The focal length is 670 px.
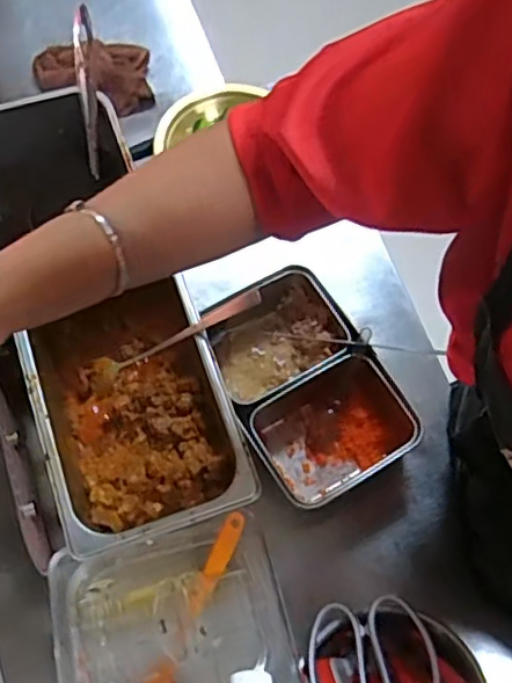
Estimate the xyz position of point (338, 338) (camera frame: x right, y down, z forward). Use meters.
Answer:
(0.083, -0.003, 0.673)

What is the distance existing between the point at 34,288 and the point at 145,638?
0.284 m

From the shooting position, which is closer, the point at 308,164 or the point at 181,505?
the point at 308,164

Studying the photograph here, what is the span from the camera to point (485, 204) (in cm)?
34.7

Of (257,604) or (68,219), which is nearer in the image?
(68,219)

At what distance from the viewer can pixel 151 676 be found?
0.479 metres

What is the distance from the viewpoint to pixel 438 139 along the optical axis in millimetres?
332

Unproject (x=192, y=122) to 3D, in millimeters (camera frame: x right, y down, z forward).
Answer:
(-72, -250, 792)

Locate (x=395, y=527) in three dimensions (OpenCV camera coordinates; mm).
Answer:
(134, 178, 628)

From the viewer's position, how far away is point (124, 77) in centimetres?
84.4

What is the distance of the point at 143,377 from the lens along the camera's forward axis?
65.3cm

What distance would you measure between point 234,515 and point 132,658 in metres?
0.130

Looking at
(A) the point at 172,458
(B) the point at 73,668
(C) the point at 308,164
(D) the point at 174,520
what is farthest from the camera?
(A) the point at 172,458

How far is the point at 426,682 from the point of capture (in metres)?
0.488

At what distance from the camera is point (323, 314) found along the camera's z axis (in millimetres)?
683

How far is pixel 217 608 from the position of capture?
20.07 inches

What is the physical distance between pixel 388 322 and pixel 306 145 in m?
0.369

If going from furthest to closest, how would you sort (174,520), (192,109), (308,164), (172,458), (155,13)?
(155,13), (192,109), (172,458), (174,520), (308,164)

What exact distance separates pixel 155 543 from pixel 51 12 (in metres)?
0.769

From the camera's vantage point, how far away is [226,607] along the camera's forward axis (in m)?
0.509

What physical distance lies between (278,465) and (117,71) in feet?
1.720

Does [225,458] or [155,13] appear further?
[155,13]

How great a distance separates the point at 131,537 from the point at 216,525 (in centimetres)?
6.8
